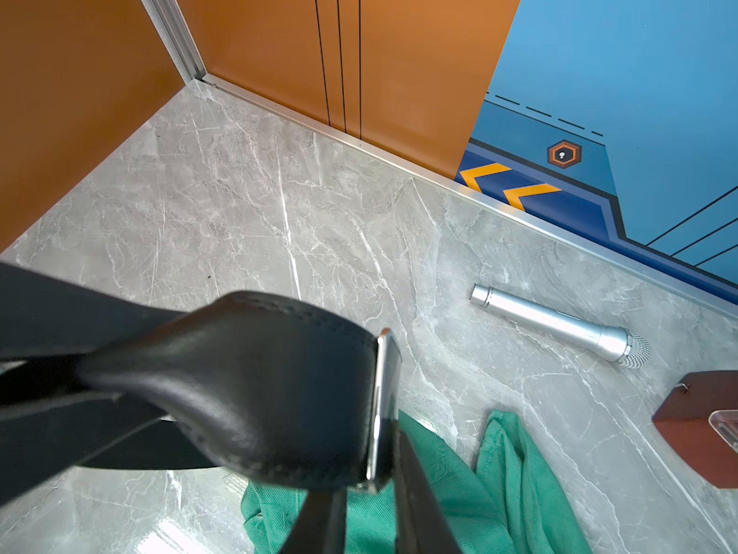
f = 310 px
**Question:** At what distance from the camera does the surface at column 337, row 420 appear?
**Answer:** 7.2 cm or so.

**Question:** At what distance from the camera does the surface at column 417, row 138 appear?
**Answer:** 55.5 cm or so.

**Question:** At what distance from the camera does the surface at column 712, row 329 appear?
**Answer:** 46.8 cm or so.

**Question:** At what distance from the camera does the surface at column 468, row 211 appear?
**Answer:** 53.9 cm or so.

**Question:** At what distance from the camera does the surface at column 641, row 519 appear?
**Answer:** 37.9 cm or so.

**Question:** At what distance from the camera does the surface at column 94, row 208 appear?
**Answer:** 53.1 cm or so.

